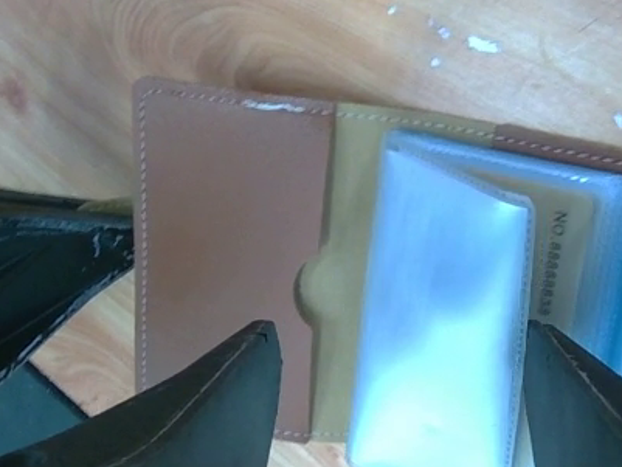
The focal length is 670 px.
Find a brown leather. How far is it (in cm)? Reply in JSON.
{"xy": [230, 146], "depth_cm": 17.7}
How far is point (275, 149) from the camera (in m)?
0.176
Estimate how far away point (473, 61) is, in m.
0.164
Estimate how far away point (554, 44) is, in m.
0.154
